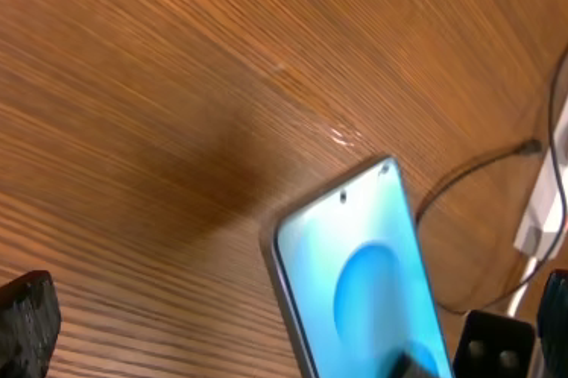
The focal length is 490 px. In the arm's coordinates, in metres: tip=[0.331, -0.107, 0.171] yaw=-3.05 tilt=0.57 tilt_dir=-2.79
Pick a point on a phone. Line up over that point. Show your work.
Phone: pixel (347, 267)
Where the gripper would land: (102, 90)
Error right in the image ~ 0.051 m
Error up in the image ~ -0.040 m
Image right, in the arm's axes = (cos(yaw), sin(yaw)) = (cos(-3.05), sin(-3.05)) = (-0.996, -0.091)
Image up, in the arm's axes = (-sin(yaw), cos(yaw)) = (0.091, -0.996)
Move = error right * image right + error up * image up = 0.051 * (-0.996, -0.091) + (-0.040) * (0.091, -0.996) = (-0.054, 0.035) m
Target = tip + move = (0.331, -0.107) + (-0.054, 0.035) = (0.277, -0.072) m
Length of the move = sqrt((-0.054)**2 + 0.035**2) = 0.064 m
Lined up to begin with (within 0.02 m)? 0.064 >= 0.02, so no
